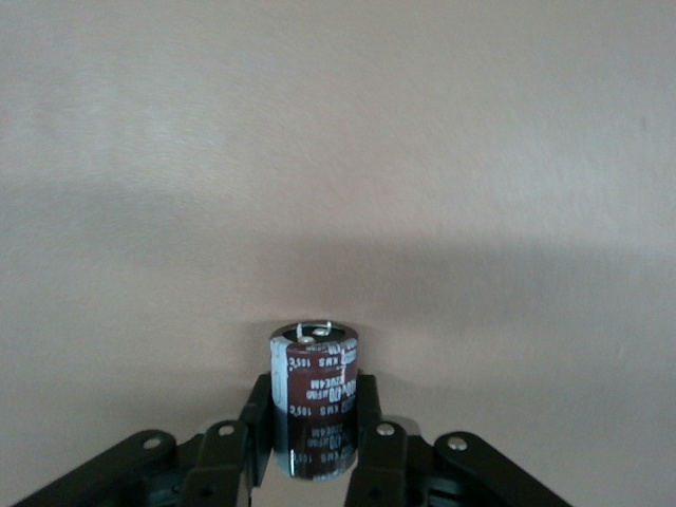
Q: Estimate the upright electrolytic capacitor located at (x=315, y=397)'s real width, not how big it looks in the image. In inches, please. Just the number.
A: 1.1
Q: If you measured the upright electrolytic capacitor located at (x=315, y=397) with a tape, what would you get along its longest side? In inches, please. Just the number.
A: 2.1
Q: Report the depth value at the upright electrolytic capacitor located at (x=315, y=397). In inches, please. Just the number.
A: 5.1
